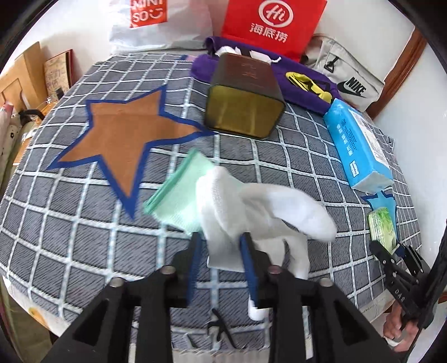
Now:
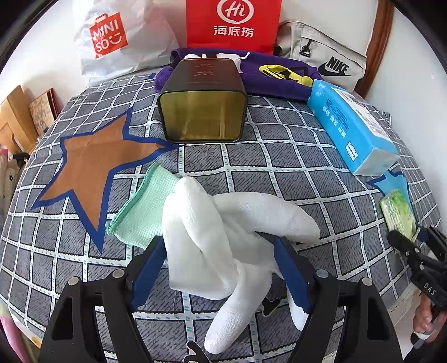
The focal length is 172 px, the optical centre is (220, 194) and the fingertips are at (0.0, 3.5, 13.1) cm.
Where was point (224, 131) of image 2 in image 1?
[254, 129]
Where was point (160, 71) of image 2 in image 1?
[198, 57]
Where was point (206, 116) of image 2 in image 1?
[241, 112]
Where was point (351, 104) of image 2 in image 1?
[362, 128]
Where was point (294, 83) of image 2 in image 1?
[316, 96]
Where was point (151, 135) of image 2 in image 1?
[188, 117]
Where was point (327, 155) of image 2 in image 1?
[333, 167]
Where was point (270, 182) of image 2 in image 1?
[288, 181]
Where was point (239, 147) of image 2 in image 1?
[266, 146]
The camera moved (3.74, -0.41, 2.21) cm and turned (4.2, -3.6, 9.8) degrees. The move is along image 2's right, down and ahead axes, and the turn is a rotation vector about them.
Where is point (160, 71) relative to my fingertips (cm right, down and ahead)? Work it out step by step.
Match in image 1: (198, 57)
Lens distortion: too large to triangulate
Estimated depth ≈ 20.9 cm
Right of the camera ≈ -9.5 cm
Down from the camera ≈ -19.4 cm
From the fingertips = (right, down, depth) - fingertips = (-9.5, -19.4, 20.9) - (0.0, 3.5, 13.1) = (-9.5, -22.9, 7.8) cm
Is that point where the fingertips would close? no
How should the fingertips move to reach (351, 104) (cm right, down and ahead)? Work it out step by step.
Match in image 1: (362, 128)
Lens distortion: too large to triangulate
Estimated depth ≈ 16.8 cm
Right of the camera ≈ 18.9 cm
Down from the camera ≈ -13.0 cm
From the fingertips = (right, down, depth) - fingertips = (18.9, -13.0, 16.8) - (0.0, 3.5, 13.1) = (18.9, -16.5, 3.7) cm
Is that point where the fingertips would close? no
